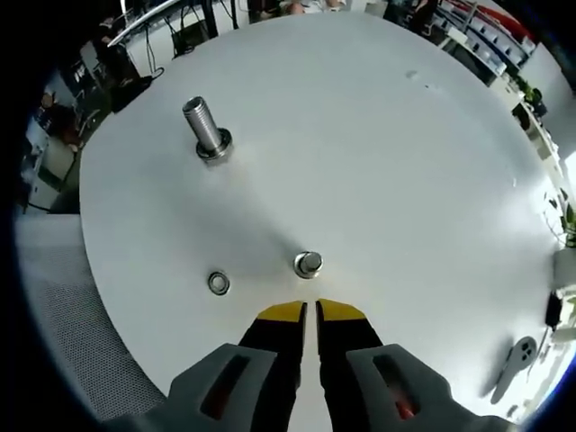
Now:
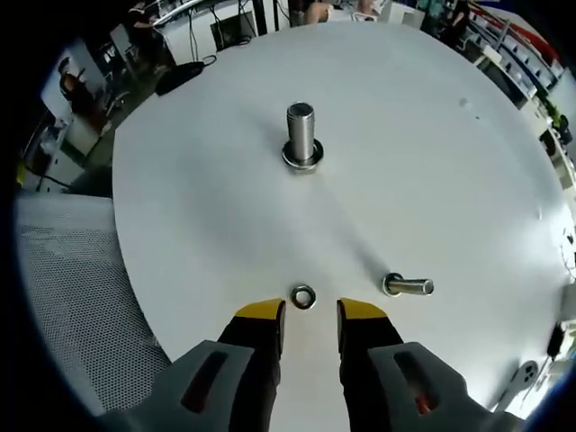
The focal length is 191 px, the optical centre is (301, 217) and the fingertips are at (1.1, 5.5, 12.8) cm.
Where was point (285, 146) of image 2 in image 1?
[198, 140]
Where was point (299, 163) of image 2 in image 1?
[210, 153]
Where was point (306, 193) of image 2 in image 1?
[221, 181]
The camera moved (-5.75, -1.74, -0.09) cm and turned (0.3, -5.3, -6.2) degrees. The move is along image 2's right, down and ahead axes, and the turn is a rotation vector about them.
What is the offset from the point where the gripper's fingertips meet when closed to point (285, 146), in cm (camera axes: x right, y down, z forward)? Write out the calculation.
In image 1: (198, 140)
Lens distortion: too large to triangulate
Depth by eye ~ 15.8 cm
Right of the camera ~ -1.4 cm
Down from the camera ~ -6.2 cm
From the fingertips = (right, down, depth) - fingertips = (-1.4, -6.2, 15.8) - (1.1, 5.5, 12.8) = (-2.5, -11.7, 3.0) cm
Between the fingers? no
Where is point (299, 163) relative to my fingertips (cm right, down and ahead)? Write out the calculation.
In image 1: (210, 153)
Lens distortion: too large to triangulate
Depth by eye ~ 15.6 cm
Right of the camera = (x - centre x) * depth / focal length = (299 - 301) * 15.6 / 191 = -0.2 cm
Down from the camera = (y - centre y) * depth / focal length = (163 - 217) * 15.6 / 191 = -4.4 cm
From the fingertips = (right, down, depth) - fingertips = (-0.2, -4.4, 15.6) - (1.1, 5.5, 12.8) = (-1.3, -9.9, 2.8) cm
Between the fingers? no
